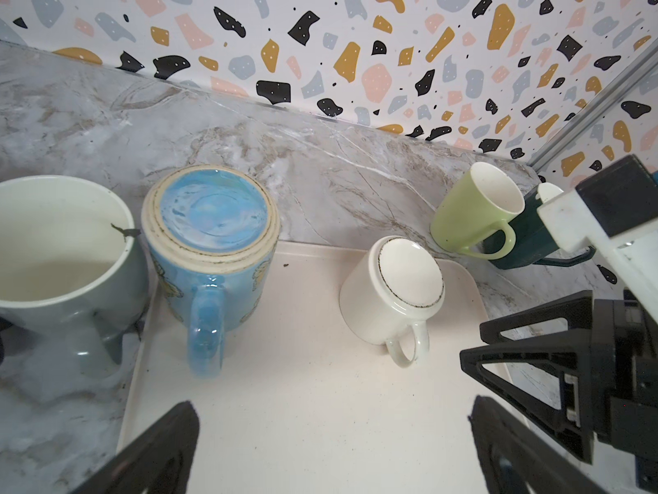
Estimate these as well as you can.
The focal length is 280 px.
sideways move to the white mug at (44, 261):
206 millimetres left
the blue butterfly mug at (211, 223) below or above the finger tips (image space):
above
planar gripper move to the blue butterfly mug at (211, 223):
78 millimetres left; 28 millimetres up
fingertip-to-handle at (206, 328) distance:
102 millimetres
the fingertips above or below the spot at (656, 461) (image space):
above
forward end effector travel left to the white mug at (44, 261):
110 millimetres
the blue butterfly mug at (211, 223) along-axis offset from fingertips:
100 millimetres
